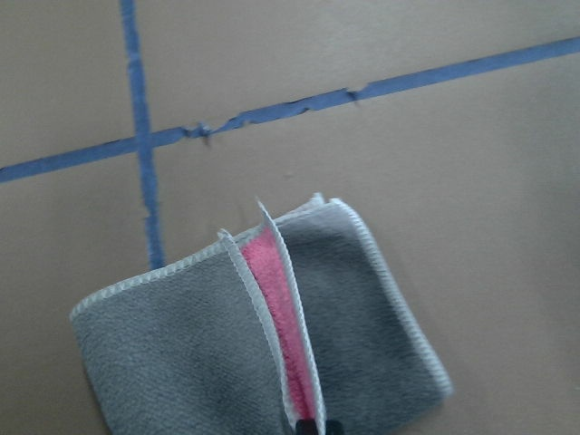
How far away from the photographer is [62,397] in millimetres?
215

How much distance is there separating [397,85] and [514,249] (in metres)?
0.12

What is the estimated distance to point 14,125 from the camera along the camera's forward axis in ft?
0.87

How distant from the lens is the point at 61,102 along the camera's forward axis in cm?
26.6

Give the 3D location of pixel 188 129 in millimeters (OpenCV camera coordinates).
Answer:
(-61, -55, 255)

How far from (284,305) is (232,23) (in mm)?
187

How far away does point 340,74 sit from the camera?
25.9 cm

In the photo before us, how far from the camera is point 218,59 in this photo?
0.879 feet

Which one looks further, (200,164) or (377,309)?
(200,164)

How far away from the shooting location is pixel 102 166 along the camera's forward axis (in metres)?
0.25

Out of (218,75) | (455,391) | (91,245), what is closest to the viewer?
(455,391)

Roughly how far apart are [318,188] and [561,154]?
137mm

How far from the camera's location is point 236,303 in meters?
0.22

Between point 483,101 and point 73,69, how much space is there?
0.26 m

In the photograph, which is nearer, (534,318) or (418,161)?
(534,318)

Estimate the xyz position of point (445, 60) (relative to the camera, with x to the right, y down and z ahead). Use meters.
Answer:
(0.094, -0.097, 0.256)

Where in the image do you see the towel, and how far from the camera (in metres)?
(181, 344), 0.212 metres

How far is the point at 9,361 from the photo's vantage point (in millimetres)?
223
